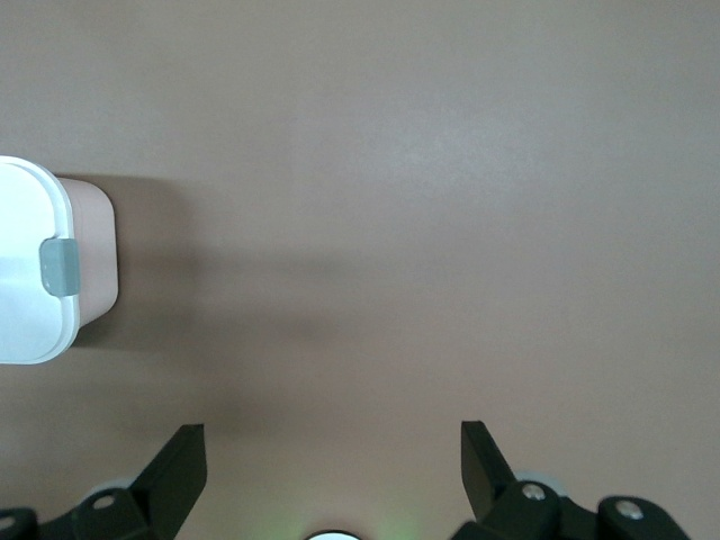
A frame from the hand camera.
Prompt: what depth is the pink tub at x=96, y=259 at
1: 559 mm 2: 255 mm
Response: 1: 559 mm

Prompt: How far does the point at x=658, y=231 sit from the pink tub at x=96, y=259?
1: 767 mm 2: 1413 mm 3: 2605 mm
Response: 1: 767 mm

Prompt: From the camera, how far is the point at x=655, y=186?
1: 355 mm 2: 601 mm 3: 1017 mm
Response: 2: 601 mm

